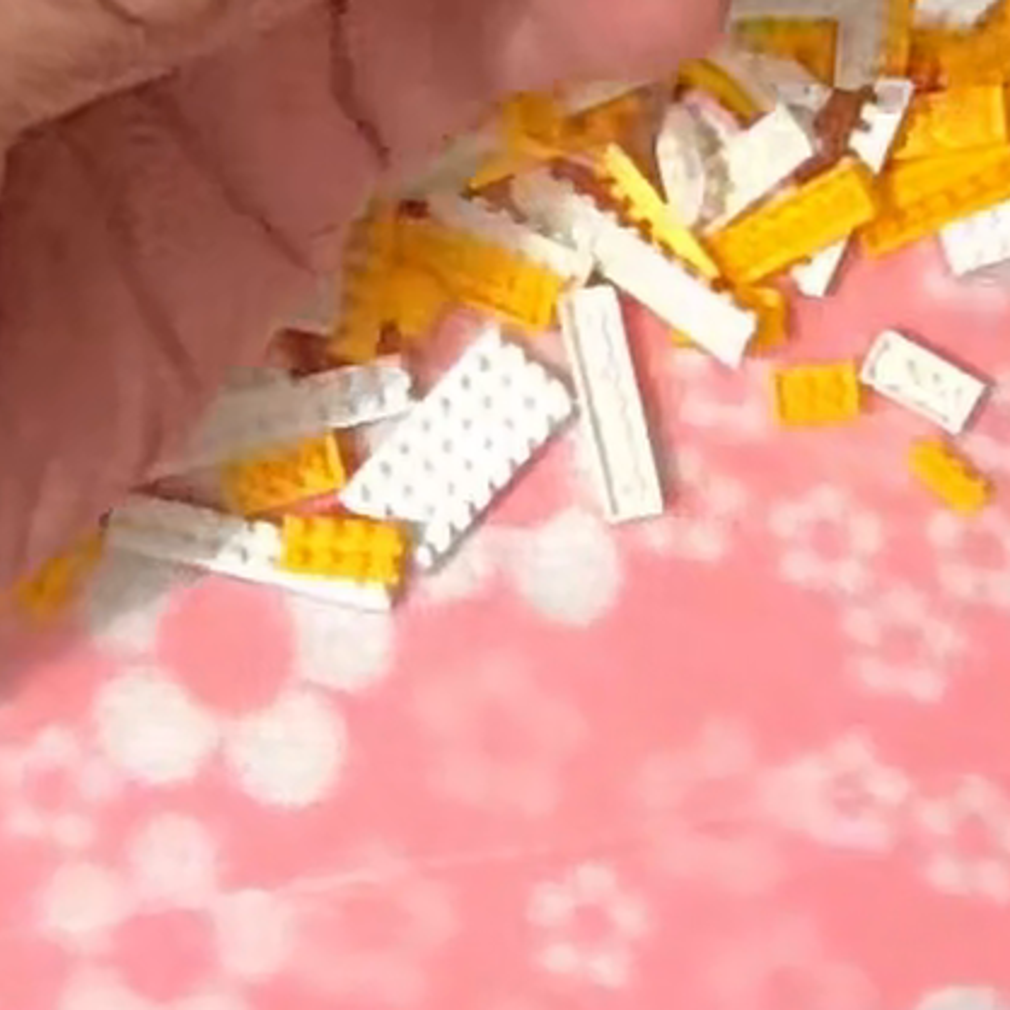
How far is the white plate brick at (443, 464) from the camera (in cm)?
25.7
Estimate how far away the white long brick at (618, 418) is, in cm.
26.1
